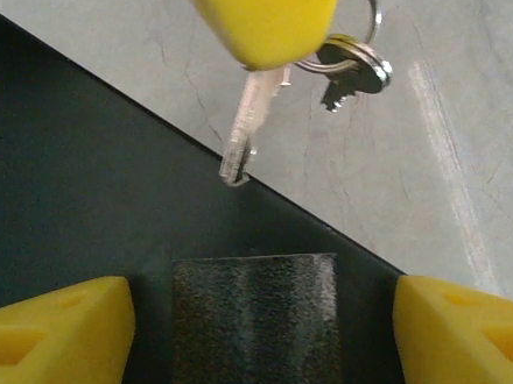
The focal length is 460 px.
gripper-frame offset to the spare key: right 18 mm, up 44 mm, forward 20 mm
sideways offset of the black box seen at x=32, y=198 from fingertips: left 52 mm
the black box depth estimate: 103 mm
finger-to-padlock gap: 7 mm
EE-frame vertical error the black box: up 13 mm
